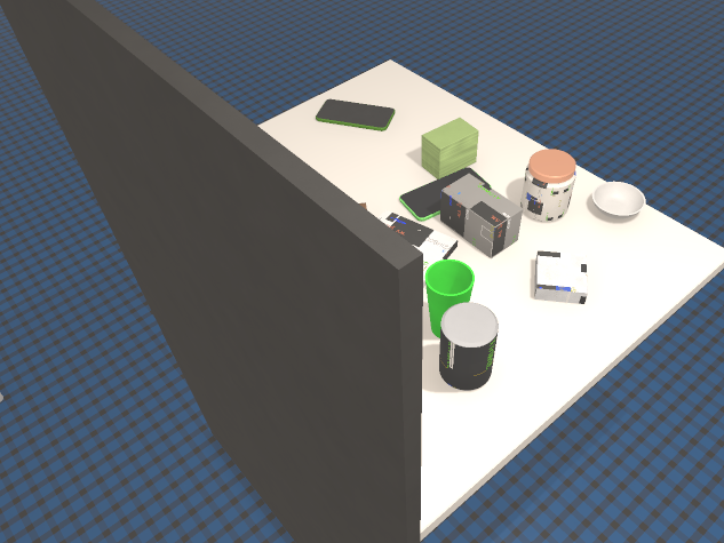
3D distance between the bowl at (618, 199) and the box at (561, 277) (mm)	242
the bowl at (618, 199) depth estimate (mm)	1126
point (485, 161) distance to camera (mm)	1226
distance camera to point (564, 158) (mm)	1063
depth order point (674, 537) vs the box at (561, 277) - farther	point (674, 537)
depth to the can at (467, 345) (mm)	812
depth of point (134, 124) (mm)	700
